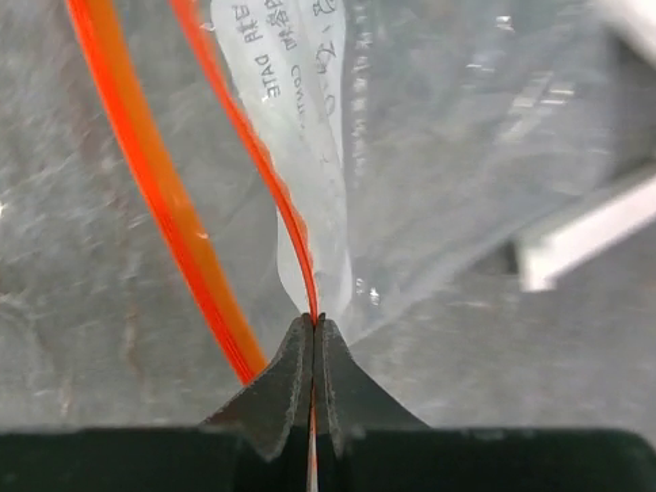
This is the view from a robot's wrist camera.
Of the orange-red zipper @ (229, 111) and the spot at pixel (34, 468), the more remote from the camera is the orange-red zipper @ (229, 111).
Of the spot at pixel (281, 252) and the spot at pixel (643, 201), the more remote from the camera is the spot at pixel (643, 201).
Of the spot at pixel (403, 209) and the spot at pixel (588, 377), the more remote from the camera is the spot at pixel (588, 377).
Of the spot at pixel (194, 229) and the spot at pixel (649, 201), the more remote from the camera is the spot at pixel (649, 201).
